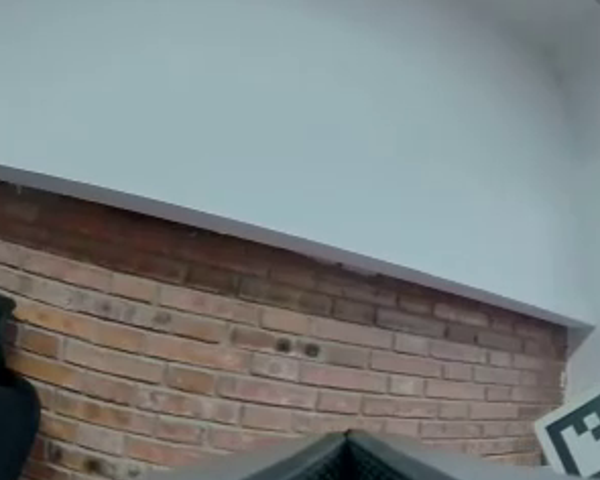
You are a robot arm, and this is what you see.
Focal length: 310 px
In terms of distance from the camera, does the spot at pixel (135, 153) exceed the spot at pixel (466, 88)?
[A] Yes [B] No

B

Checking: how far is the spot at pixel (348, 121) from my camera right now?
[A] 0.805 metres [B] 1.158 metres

A

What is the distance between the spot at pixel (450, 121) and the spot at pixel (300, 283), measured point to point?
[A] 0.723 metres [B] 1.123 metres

A

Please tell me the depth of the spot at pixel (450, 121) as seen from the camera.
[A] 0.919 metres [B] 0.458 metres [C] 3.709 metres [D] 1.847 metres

A

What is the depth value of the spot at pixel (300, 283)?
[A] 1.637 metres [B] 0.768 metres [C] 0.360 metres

B

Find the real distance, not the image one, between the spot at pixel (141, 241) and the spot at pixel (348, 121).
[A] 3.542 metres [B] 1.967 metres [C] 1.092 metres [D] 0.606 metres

D

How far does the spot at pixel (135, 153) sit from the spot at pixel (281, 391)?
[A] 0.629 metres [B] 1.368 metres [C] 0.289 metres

A

